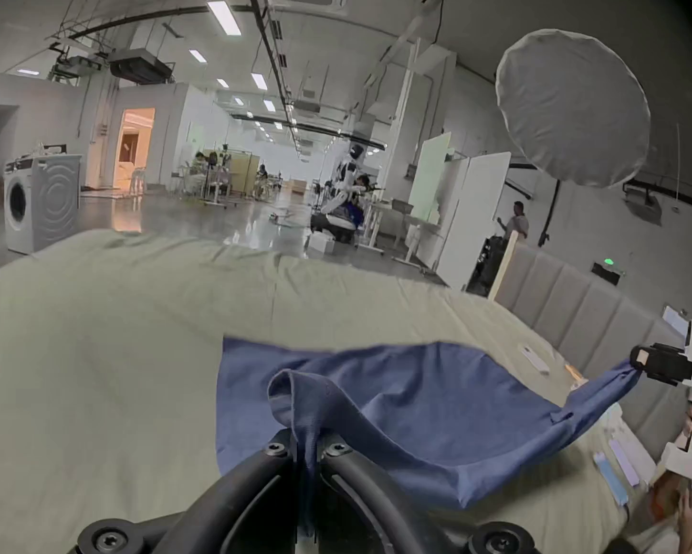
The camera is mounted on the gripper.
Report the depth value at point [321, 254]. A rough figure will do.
about 320 cm
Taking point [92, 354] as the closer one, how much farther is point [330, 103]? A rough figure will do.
about 652 cm
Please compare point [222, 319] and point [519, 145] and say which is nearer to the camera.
point [222, 319]
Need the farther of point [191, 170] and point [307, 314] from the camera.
point [191, 170]
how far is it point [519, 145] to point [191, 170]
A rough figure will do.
about 642 cm
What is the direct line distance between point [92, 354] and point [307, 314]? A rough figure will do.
about 43 cm
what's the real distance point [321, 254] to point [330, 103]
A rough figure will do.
about 589 cm
